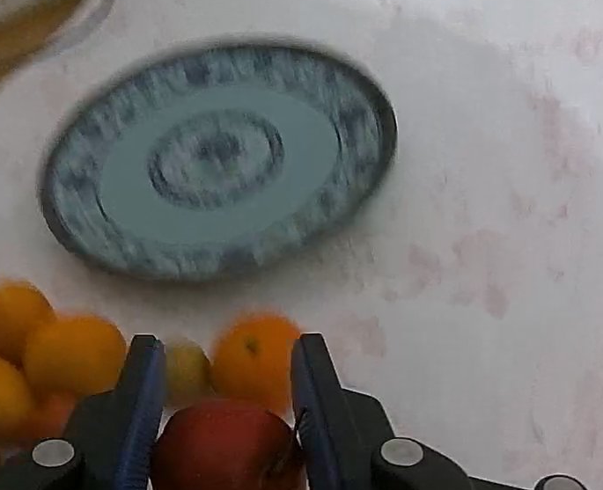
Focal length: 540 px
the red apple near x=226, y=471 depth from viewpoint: 0.095 metres
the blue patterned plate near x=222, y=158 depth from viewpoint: 0.264 metres
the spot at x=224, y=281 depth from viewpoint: 0.222 metres
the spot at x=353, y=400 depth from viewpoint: 0.103 metres
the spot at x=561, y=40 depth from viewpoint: 0.313 metres
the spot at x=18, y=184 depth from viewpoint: 0.275 metres
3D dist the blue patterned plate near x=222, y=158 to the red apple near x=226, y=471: 0.191 metres
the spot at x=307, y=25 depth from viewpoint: 0.347 metres
